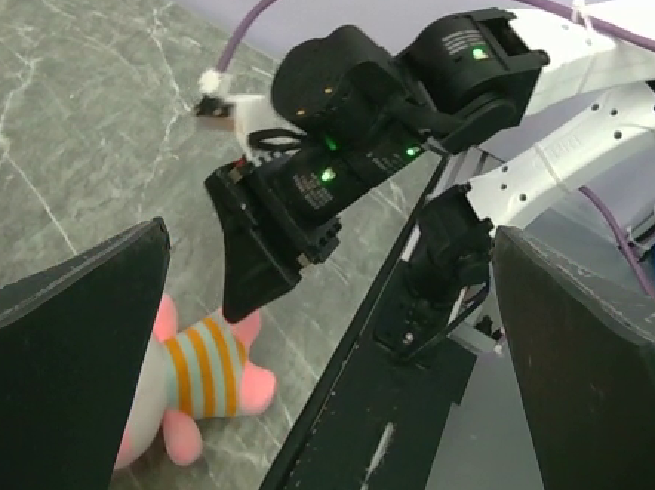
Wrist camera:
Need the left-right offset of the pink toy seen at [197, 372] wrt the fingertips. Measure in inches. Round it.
left 5 in
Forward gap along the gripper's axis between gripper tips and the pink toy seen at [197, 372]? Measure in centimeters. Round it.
9 cm
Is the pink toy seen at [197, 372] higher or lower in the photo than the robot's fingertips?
lower
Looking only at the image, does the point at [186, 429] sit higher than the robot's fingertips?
no
